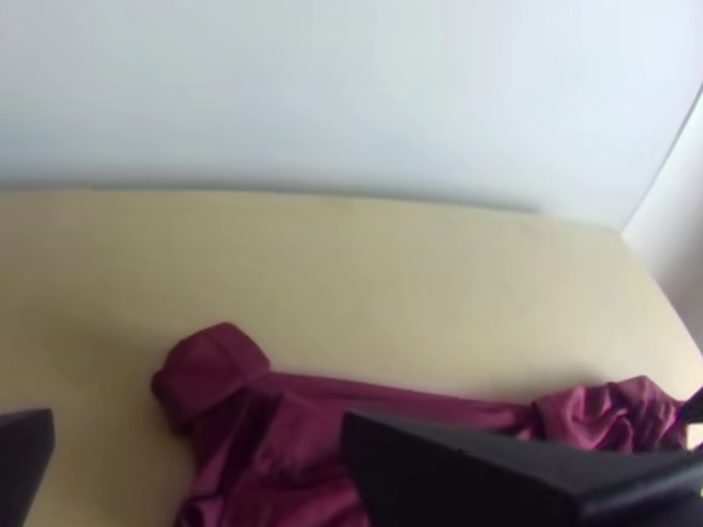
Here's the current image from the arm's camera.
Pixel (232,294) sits 42.3 cm from the camera.
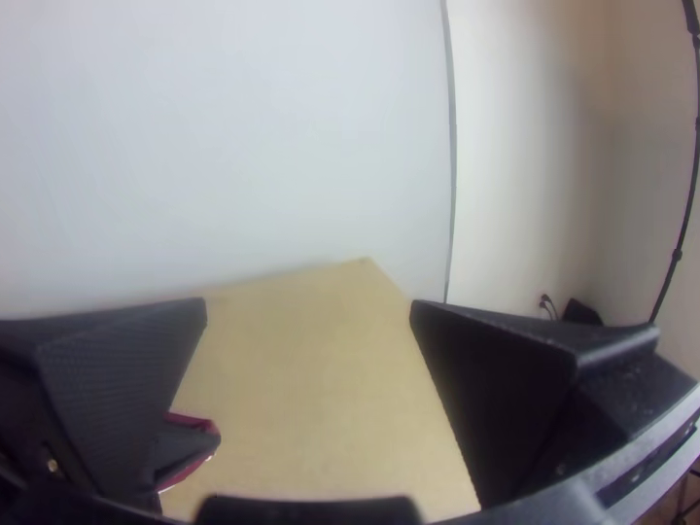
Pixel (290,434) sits 33.4 cm from the camera.
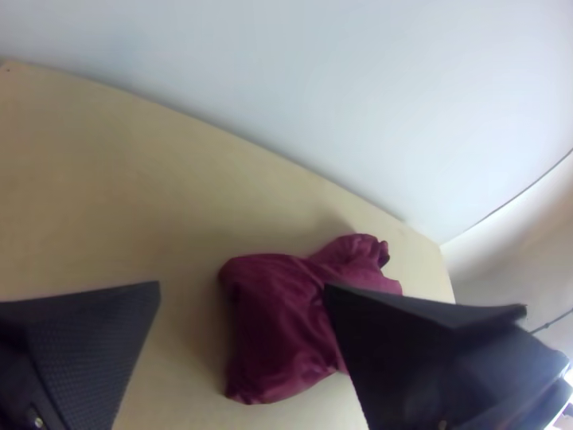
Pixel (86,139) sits 25.8 cm from the camera.
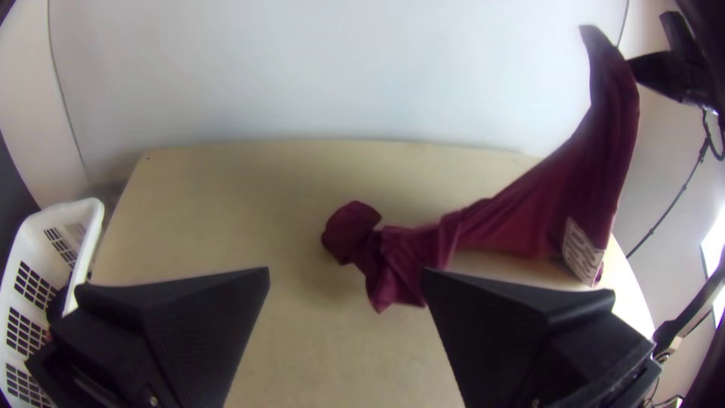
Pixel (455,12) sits 41.2 cm from the camera.
